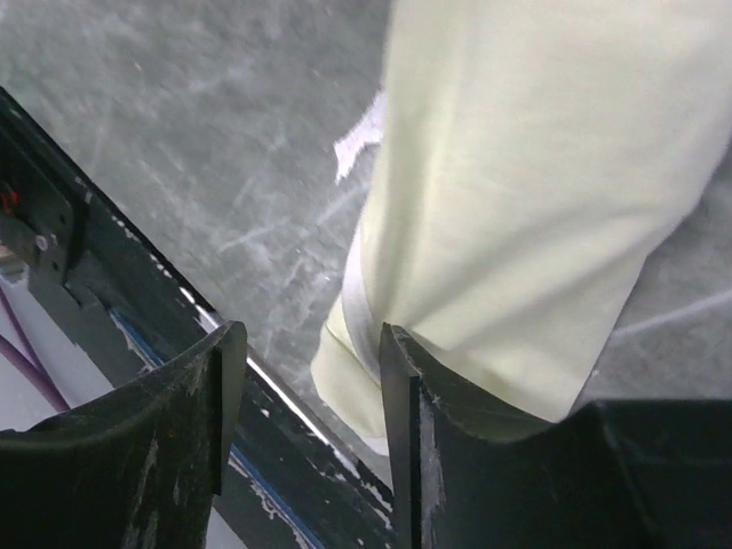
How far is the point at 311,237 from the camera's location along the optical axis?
207 millimetres

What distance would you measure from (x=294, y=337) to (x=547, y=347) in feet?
0.370

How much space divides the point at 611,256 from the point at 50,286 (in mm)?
351

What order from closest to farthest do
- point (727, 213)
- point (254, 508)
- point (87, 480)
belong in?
point (87, 480)
point (727, 213)
point (254, 508)

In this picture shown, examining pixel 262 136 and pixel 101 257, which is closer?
pixel 262 136

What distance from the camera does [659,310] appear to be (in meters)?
0.148

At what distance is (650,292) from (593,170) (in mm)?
40

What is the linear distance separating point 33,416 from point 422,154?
17.95 inches

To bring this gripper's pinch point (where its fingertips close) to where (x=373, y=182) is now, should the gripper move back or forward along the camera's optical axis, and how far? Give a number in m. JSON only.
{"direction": "forward", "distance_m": 0.020}

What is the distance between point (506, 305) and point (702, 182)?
0.198 feet

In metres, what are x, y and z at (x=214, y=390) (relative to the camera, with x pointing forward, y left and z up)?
(0.112, 0.035, -0.027)

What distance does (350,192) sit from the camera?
0.625 ft

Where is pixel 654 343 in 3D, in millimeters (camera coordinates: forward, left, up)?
(151, -85, -20)

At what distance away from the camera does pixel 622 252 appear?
14.3 centimetres

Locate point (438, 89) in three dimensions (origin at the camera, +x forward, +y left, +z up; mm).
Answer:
(156, -22, 58)

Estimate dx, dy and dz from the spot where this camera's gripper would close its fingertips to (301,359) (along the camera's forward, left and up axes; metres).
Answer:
(0.082, 0.015, -0.022)

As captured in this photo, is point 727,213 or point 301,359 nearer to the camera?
point 727,213

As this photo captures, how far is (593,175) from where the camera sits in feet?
0.457

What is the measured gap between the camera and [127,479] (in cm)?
6.4

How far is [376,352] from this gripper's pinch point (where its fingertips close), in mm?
40

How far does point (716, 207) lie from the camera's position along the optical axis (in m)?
0.134

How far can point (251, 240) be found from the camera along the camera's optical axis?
0.226 metres

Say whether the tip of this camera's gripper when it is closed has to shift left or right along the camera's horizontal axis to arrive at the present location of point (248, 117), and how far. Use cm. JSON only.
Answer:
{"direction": "left", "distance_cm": 3.4}

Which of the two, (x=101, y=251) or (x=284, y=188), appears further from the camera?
(x=101, y=251)

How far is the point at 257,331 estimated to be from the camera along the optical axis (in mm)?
241

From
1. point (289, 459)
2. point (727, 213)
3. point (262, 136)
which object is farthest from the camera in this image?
point (289, 459)

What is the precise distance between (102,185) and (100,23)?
86 mm
